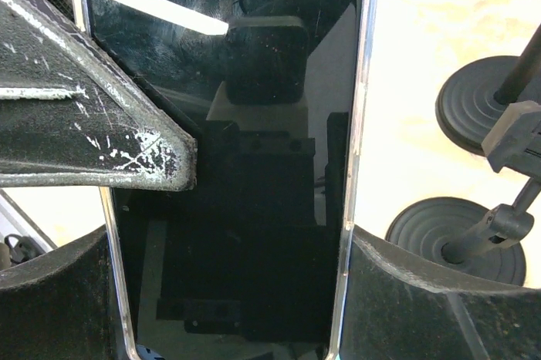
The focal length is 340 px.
- Is the stand at pixel (x=472, y=102) positioned less than 0.7 metres from the arm's fingertips?
- Yes.
